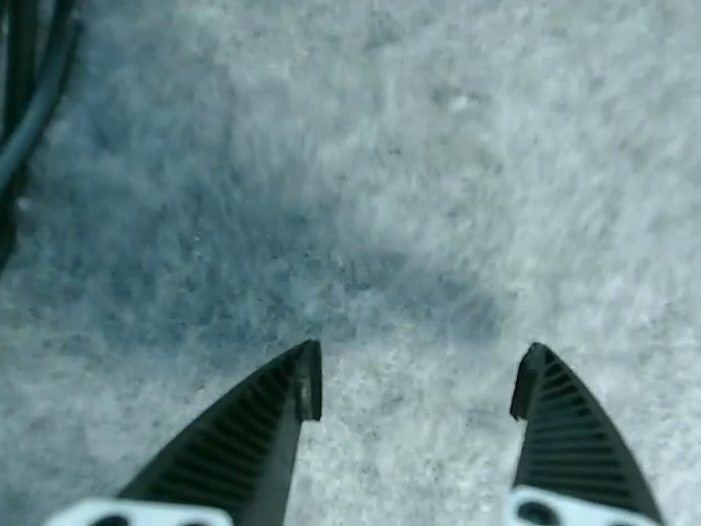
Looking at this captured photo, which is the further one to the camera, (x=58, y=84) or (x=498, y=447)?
(x=498, y=447)

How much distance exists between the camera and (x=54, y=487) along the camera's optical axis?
128 mm

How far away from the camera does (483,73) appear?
13.1 centimetres

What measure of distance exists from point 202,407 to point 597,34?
0.474ft

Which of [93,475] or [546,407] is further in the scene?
[93,475]

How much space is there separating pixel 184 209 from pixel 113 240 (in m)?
0.019

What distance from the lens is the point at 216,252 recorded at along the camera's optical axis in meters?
0.127

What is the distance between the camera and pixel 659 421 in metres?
0.143

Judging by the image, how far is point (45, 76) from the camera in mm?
117

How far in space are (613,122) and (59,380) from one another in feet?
0.528

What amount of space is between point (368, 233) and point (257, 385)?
4.9 cm

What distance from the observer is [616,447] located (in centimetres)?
8.6

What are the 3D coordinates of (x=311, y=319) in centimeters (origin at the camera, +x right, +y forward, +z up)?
(-1.4, 13.1, -1.5)

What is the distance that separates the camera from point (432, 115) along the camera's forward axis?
5.13 inches

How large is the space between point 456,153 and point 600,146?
4.0 cm

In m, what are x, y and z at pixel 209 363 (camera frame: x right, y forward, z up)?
(-0.041, 0.130, -0.026)

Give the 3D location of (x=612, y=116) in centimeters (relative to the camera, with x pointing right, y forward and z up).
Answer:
(6.8, 13.5, 4.0)

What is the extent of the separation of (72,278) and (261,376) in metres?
0.058

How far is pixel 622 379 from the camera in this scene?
0.141 m

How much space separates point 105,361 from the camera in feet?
0.416

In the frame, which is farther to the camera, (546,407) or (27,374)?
(27,374)
